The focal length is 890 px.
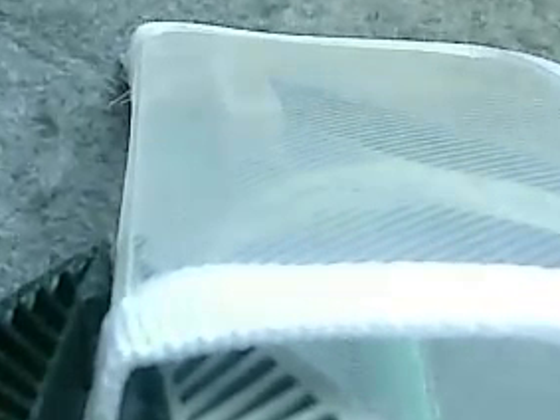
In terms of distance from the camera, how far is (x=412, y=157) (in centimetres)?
28.1

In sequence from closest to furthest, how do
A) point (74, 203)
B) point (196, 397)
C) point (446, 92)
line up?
1. point (196, 397)
2. point (74, 203)
3. point (446, 92)

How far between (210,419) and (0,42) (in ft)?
0.71

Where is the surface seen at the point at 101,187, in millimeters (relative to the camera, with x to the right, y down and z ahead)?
(-56, -7, 277)

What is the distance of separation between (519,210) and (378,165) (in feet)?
0.14

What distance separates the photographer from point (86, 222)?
27.3 cm

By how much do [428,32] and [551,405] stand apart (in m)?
0.12

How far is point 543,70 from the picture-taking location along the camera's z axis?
12.39 inches

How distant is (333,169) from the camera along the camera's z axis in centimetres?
26.7

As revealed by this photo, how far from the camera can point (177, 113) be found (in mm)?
274

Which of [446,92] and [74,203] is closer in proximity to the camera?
[74,203]

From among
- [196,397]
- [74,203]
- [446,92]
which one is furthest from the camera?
[446,92]

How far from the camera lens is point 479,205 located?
27.4 cm

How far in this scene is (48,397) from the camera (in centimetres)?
10.4

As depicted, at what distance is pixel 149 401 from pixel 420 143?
0.19 meters

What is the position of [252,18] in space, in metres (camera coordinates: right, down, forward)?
(-0.009, -0.065, 0.303)

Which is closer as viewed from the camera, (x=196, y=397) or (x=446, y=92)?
(x=196, y=397)

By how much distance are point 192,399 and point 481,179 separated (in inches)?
7.73

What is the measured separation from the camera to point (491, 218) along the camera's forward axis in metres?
0.27

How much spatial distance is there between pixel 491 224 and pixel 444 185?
0.02m

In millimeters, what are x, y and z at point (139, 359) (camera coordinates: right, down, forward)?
(-16, 18, 105)

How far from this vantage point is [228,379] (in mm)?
105
